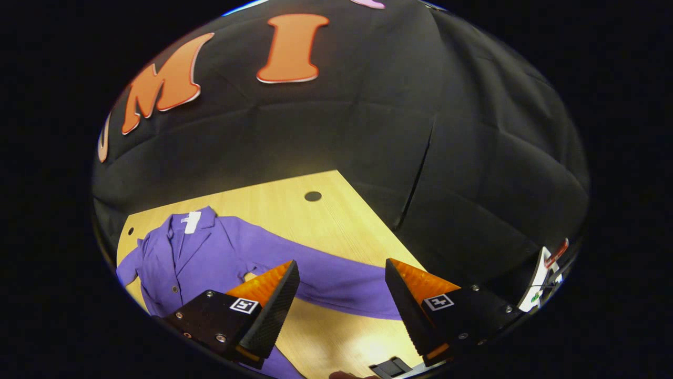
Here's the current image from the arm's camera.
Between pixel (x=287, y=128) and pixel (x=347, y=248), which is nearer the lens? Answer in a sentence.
Pixel (x=347, y=248) is nearer the lens.
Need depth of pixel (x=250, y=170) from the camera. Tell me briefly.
50.4 centimeters or so.
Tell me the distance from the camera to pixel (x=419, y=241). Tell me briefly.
Depth: 84.3 centimeters.
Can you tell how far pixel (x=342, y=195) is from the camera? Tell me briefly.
Roughly 52.9 centimeters from the viewpoint.
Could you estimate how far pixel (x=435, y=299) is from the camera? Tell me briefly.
Approximately 6.3 centimeters.
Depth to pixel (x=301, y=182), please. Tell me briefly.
58.9 centimeters from the camera.
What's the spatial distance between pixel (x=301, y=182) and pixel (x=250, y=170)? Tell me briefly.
Close to 18.8 centimeters.
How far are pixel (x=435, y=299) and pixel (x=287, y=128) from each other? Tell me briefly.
Around 50.8 centimeters.
